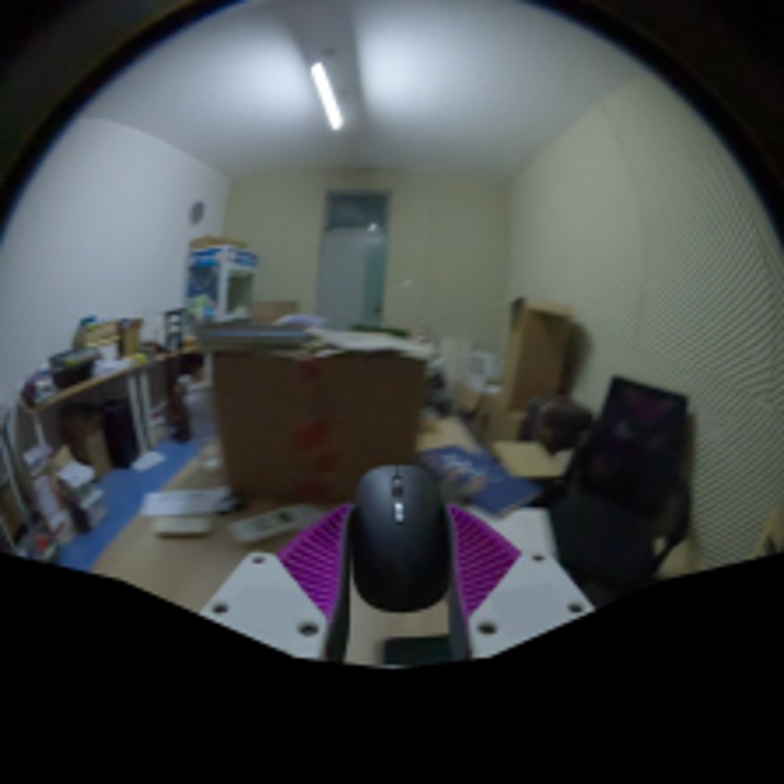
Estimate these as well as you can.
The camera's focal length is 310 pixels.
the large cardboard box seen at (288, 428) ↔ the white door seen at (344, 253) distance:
3.458 m
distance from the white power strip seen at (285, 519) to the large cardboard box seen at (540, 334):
1.951 m
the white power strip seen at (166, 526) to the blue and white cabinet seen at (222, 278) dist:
3.084 m
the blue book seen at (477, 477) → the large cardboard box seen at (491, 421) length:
1.894 m
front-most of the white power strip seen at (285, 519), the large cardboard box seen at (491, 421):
The white power strip
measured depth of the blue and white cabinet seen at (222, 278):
2.737 m
